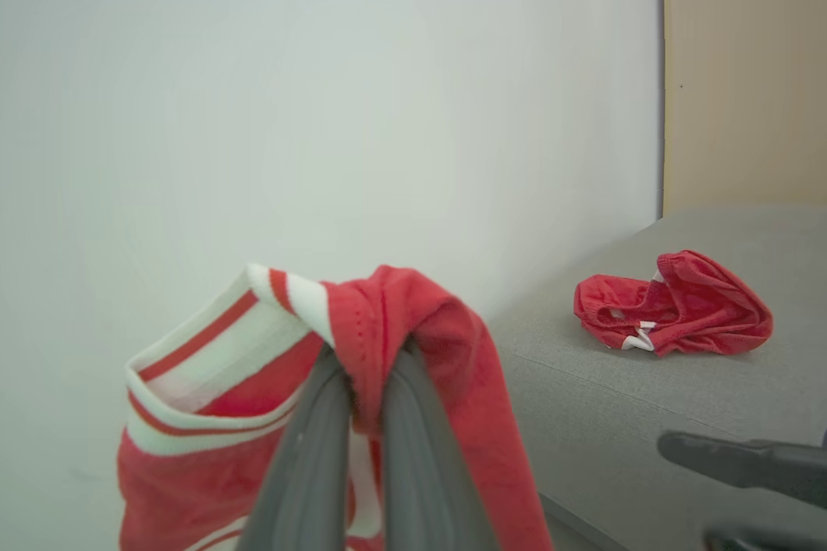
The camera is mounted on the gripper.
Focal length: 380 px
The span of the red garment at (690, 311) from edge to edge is 0.123 metres.
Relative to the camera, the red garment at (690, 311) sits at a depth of 0.478 metres.
